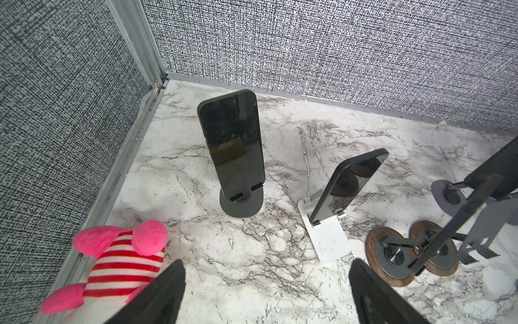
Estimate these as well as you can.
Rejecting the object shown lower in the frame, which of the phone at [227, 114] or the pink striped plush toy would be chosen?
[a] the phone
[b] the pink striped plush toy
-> [a]
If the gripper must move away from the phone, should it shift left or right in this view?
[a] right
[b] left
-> [a]
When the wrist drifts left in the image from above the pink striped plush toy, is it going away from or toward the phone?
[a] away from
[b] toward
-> [a]
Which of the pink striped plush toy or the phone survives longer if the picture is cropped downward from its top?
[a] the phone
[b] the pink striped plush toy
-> [b]
